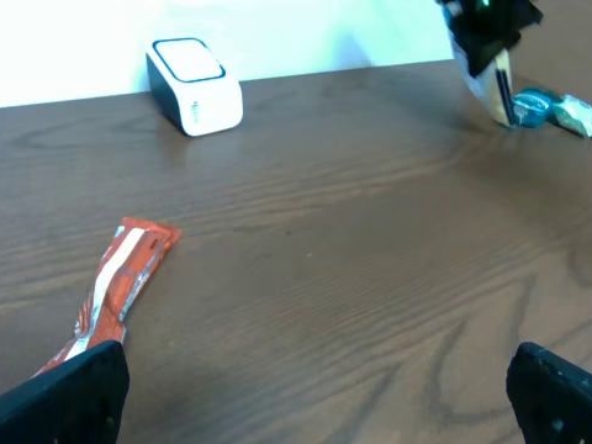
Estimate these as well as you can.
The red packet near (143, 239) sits 30.3 centimeters from the gripper's fingertips.
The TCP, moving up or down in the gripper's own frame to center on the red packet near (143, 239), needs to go 9.8 centimeters down.
